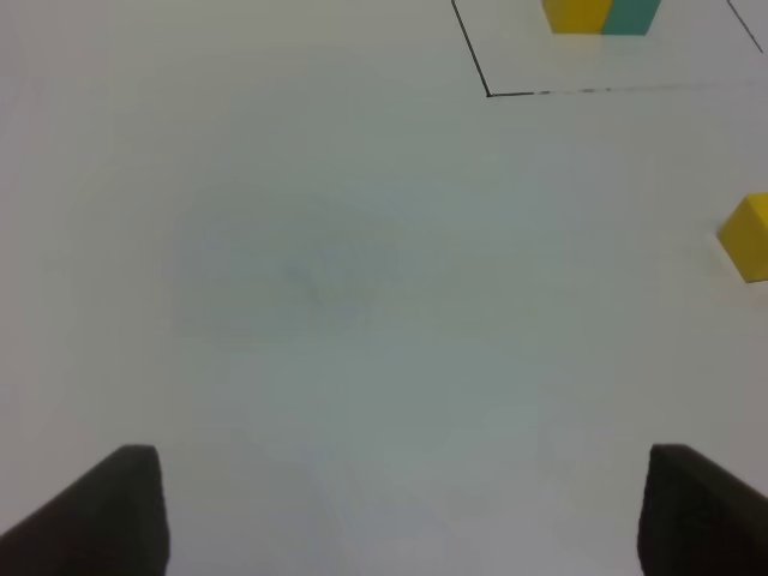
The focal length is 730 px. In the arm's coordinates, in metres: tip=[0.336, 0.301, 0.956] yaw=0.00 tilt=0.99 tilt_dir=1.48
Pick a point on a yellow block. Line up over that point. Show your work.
Yellow block: pixel (747, 237)
Where the gripper would land: below the picture
Offset right in the picture ~ 0.236 m
Offset up in the picture ~ 0.221 m
Picture right, in the arm's axes = (cos(yaw), sin(yaw)) = (cos(0.00), sin(0.00)) = (1.000, 0.000)
Picture up, in the arm's axes = (-sin(yaw), cos(yaw)) = (0.000, 1.000)
Move = offset right * picture right + offset up * picture up = 0.236 * (1.000, 0.000) + 0.221 * (0.000, 1.000) = (0.236, 0.221) m
Goal = tip + move = (0.336, 0.301) + (0.236, 0.221) = (0.572, 0.522) m
Length of the move = sqrt(0.236**2 + 0.221**2) = 0.323 m
Lined up before moving (within 0.02 m)? 0.323 >= 0.02, so no
